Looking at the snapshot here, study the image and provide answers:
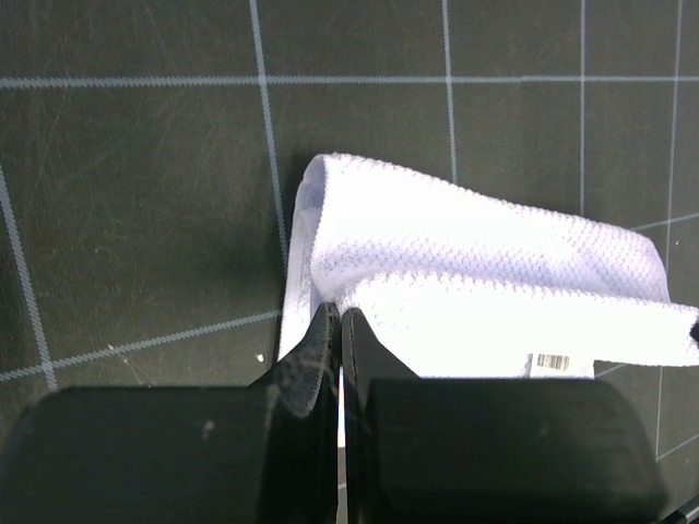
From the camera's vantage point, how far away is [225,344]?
202 millimetres

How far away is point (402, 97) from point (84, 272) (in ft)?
0.559

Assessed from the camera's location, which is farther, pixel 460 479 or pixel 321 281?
pixel 321 281

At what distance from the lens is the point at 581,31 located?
272 millimetres

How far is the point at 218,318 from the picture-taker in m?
0.198

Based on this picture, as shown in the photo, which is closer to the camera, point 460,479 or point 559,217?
point 460,479

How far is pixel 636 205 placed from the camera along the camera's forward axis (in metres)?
0.321

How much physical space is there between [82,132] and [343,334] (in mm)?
135

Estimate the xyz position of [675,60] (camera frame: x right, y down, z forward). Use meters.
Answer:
(0.242, -0.152, 0.317)

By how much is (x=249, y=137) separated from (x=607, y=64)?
250mm

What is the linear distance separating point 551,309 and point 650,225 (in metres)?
0.185

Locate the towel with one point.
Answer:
(481,274)

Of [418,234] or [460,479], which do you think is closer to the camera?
[460,479]

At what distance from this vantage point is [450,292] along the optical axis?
188 millimetres

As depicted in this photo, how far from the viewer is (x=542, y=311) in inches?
8.35

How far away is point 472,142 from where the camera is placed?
24.7 cm

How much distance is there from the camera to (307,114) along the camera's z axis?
0.203m

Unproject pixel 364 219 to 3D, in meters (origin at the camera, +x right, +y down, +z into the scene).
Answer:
(0.006, -0.020, 0.194)
